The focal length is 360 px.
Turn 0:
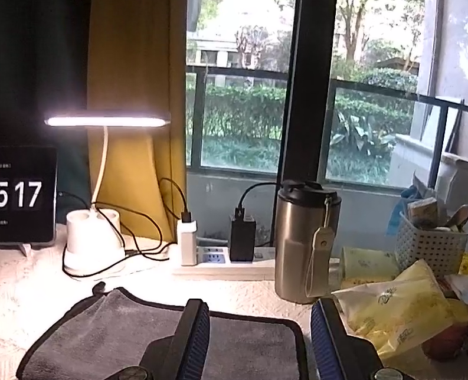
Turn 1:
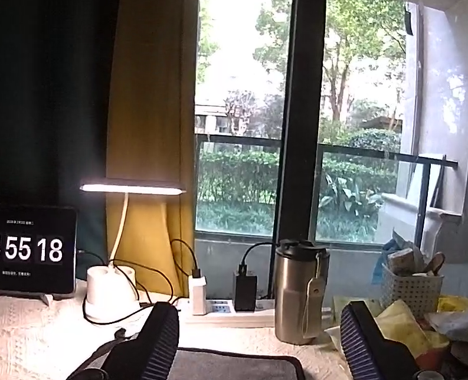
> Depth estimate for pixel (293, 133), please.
around 0.75m
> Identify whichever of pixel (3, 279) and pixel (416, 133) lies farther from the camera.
pixel (416, 133)
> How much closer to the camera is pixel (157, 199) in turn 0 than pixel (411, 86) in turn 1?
1.58m
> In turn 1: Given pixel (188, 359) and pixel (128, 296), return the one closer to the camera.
pixel (188, 359)
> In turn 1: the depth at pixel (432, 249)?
around 2.08m
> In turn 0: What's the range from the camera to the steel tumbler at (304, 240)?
around 0.47m
